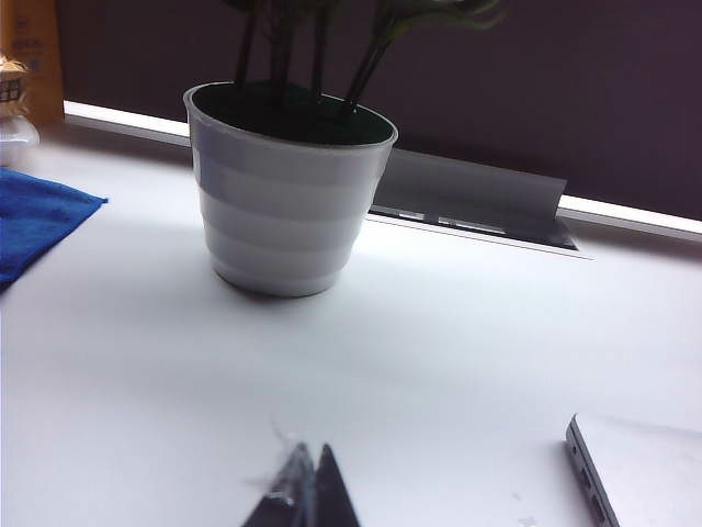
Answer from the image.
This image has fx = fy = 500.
Operator: Along the tool's pointing axis, how far past the tip is the ribbed white plant pot at x=286, y=198, in cm?
Robot: 25.1 cm
Operator: Which way should the end effector shift to line up with the ribbed white plant pot at x=286, y=198, left or right?
Robot: left
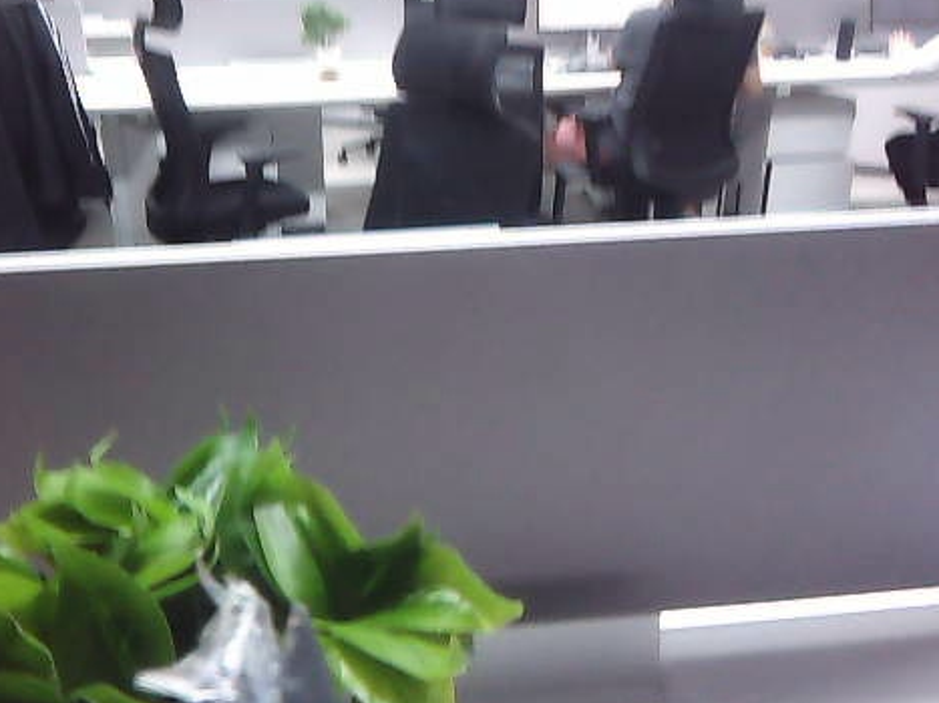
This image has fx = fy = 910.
Operator: Along the tool's pointing axis, how far past the tip is the plant at x=165, y=597, in cm?
Robot: 18.3 cm
Operator: Which way should the end effector shift to line up with the plant at x=165, y=597, left or right?
Robot: left
